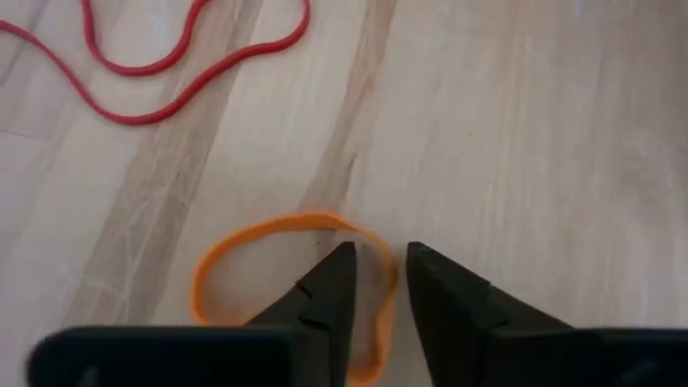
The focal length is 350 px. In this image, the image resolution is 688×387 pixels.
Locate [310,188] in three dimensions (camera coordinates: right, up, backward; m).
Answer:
(-0.012, 0.002, -0.115)

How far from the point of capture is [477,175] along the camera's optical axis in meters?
0.12

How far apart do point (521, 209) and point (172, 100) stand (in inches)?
4.92

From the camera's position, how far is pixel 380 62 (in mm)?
126

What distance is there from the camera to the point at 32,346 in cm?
9.9

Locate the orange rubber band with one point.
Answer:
(232,258)

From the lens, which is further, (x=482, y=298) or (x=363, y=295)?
(x=363, y=295)

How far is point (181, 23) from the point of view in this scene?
0.408 feet

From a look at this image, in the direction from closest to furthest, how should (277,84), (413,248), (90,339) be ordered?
(90,339) < (413,248) < (277,84)

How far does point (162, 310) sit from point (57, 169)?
5.7 centimetres

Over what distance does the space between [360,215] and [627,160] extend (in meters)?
0.10

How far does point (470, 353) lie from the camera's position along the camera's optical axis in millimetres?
64

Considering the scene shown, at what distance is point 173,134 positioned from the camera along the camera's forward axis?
11.5cm

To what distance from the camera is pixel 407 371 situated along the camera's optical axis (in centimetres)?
10.5

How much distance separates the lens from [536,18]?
0.444ft

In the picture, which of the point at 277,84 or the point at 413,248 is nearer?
the point at 413,248

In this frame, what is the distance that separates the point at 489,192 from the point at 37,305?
5.71 inches

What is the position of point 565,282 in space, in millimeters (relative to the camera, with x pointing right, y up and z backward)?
(73, -29, -115)
